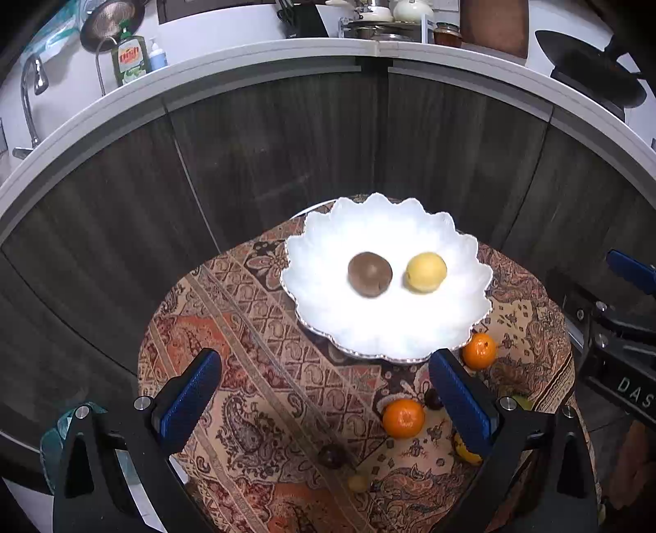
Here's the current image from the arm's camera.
Do you see a brown kiwi anywhere?
yes

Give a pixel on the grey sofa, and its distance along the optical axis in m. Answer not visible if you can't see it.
not visible

Do you see a small yellow fruit anywhere?
yes

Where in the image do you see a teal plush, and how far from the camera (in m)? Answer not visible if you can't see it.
not visible

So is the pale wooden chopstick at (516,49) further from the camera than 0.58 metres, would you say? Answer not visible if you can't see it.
not visible

How far does the camera sit from the white scalloped plate at (410,336) (m)? Answer not visible if you can't see it.
0.309 metres

Given 0.61 metres, is the spot at pixel (141,167) nearer the camera than that?
yes

